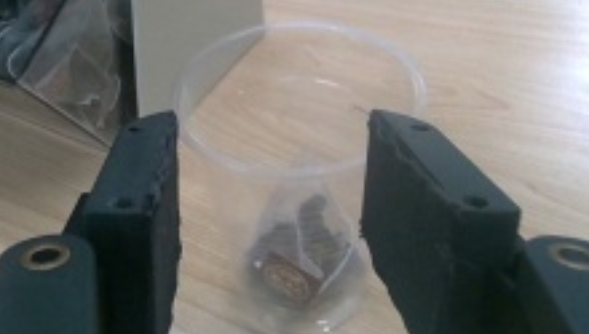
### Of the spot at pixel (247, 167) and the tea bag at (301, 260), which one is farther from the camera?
tea bag at (301, 260)

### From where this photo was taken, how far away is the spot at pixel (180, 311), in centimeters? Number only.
22.2

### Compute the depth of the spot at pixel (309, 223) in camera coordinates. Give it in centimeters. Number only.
16.3

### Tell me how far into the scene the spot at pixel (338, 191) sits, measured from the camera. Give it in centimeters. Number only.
15.0

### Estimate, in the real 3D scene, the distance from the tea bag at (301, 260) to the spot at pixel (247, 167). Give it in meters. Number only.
0.050

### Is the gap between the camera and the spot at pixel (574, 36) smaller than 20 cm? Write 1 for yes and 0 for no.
0

